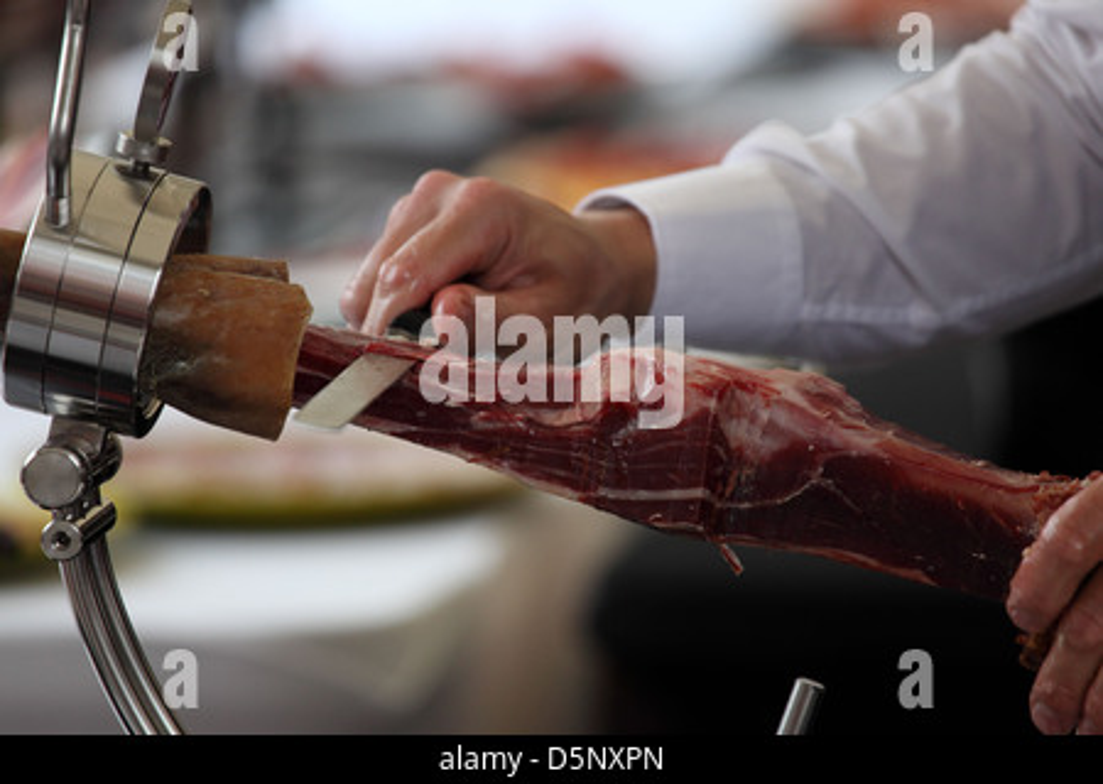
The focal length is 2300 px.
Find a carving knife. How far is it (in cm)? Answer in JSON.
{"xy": [361, 380], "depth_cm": 98.7}
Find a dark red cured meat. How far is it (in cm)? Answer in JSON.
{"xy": [736, 466], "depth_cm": 105.7}
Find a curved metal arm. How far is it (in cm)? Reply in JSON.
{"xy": [91, 567], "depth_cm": 95.6}
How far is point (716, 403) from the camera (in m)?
1.05
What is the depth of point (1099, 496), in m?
0.94
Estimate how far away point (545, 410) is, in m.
1.06
